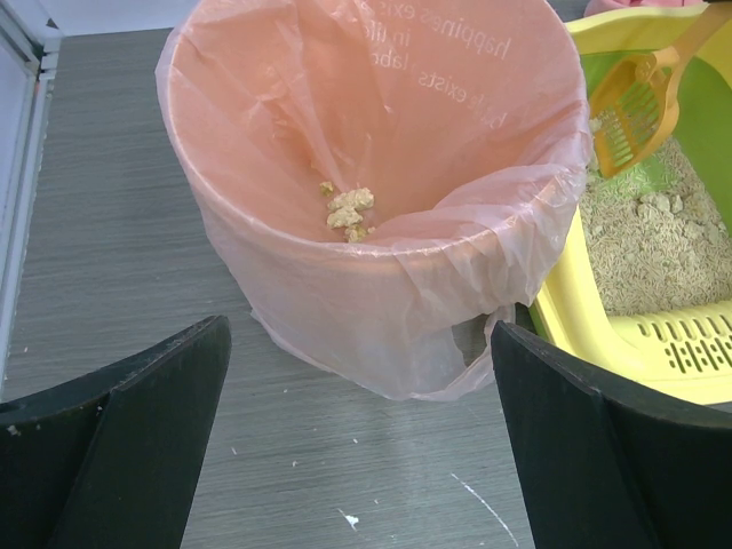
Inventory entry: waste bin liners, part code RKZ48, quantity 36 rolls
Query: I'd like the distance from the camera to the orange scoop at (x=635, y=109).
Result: 45 cm, roughly.
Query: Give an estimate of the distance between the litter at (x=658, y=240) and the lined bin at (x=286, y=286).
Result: I'd say 42 cm.
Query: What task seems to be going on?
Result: Clumps of used litter are being scooped from a litter box into a lined bin.
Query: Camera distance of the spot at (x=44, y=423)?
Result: Close to 6 cm.
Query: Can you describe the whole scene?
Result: A pink bin lined with a thin plastic bag stands on a grey wood-look floor, with a few pale clumps inside it. To its right is a yellow and green litter box holding beige litter and an orange slotted scoop. Two dark gripper fingers reach in from the bottom corners, and small white scraps lie on the floor.
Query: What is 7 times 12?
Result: 7 times 12 is 84.
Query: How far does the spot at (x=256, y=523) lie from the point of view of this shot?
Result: 39 cm, roughly.
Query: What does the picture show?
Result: It shows a pink bin with a plastic liner beside a yellow and green litter box, with two dark gripper fingers in the foreground.
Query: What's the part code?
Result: RKZ48
